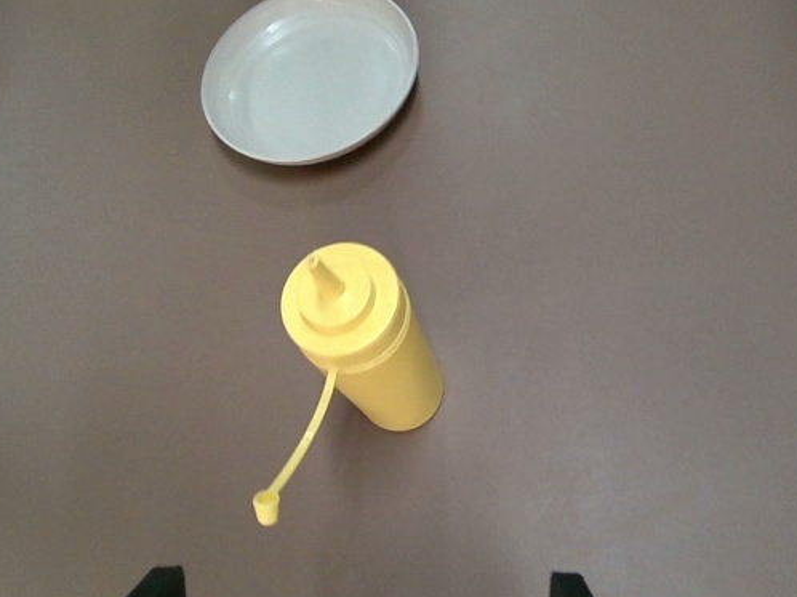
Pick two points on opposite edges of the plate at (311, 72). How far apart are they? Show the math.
Actual span ≈ 19.8 cm
Edges: (209, 124), (410, 24)
Span in the image = √((410 − 209)² + (124 − 24)²) = 225 px
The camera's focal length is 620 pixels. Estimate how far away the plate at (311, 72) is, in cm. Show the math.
Distance from the camera = focal length × actual span ÷ span in the image = 620 × 19.8 ÷ 225 = 54.6 cm
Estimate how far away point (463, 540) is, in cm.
41.2
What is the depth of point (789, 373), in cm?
41.2
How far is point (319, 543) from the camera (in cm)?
42.7
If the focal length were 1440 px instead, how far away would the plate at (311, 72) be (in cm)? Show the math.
Distance from the camera = focal length × actual span ÷ span in the image = 1440 × 19.8 ÷ 225 = 126.7 cm
